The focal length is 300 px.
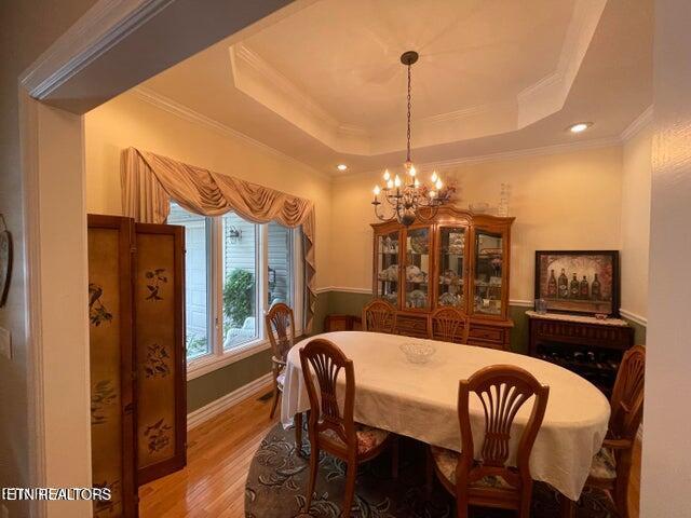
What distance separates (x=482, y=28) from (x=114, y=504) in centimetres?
351

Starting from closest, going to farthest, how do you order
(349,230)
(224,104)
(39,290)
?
(39,290) → (224,104) → (349,230)

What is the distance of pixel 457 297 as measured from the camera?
3271 mm

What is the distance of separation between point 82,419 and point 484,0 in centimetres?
289

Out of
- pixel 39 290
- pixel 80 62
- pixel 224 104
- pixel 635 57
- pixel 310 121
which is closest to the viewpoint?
pixel 80 62

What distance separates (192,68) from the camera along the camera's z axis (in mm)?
1927

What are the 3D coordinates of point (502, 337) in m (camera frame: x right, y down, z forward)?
(1.59, 0.79, 3.00)

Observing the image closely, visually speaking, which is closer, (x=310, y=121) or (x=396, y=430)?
(x=396, y=430)

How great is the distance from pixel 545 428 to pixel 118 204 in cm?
281

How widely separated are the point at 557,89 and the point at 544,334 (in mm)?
2149

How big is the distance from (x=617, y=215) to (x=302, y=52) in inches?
127

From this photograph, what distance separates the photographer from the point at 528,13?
69.6 inches

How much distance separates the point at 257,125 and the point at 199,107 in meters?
0.49

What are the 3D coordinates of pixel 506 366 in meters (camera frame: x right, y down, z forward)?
(0.69, 0.46, 1.26)

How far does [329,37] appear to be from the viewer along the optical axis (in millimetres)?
1968

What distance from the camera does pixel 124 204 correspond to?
202 centimetres

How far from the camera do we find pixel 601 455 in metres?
1.57

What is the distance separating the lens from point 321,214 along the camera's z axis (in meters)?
4.10

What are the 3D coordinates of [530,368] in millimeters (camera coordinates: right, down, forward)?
(1168, 691, 1868)

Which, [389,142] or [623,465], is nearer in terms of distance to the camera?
[623,465]

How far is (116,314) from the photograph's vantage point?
162cm

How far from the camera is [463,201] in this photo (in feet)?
11.6

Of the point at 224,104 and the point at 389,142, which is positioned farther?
the point at 389,142
